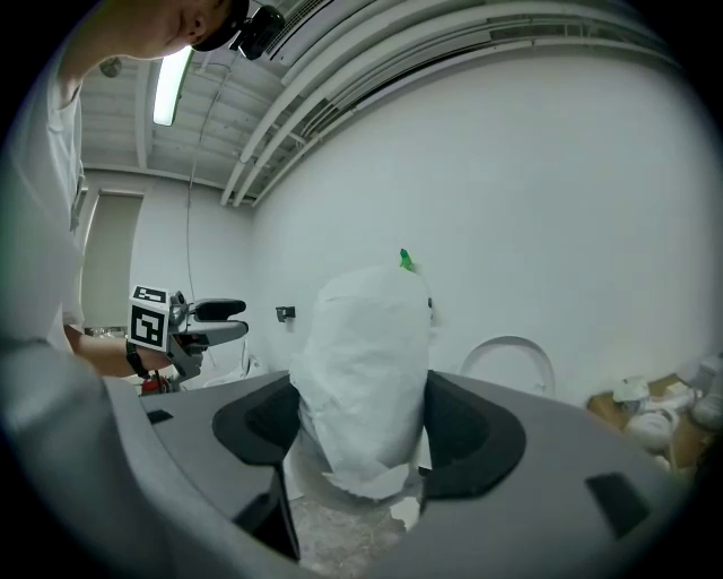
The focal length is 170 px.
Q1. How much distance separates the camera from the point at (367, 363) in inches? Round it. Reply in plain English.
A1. Looks like 3 inches.

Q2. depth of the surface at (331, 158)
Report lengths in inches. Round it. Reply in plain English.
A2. Approximately 45 inches.

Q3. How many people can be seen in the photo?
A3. There is one person in view.

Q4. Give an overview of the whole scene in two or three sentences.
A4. A wide fisheye view shows a grey gripper with black-padded jaws around a white, crumpled, paper-like object. On the left, a person in a white top has another gripper device at their hand, with black-and-white square markers on it. Behind them is a plain white room with pipes along the ceiling and some clutter at the lower right.

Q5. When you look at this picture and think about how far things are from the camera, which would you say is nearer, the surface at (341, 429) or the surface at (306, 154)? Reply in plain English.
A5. The surface at (341, 429) is in front.

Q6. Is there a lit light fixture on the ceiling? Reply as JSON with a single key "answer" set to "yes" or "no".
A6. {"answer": "yes"}

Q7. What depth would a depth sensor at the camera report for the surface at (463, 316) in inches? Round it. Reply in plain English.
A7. About 25 inches from the camera.

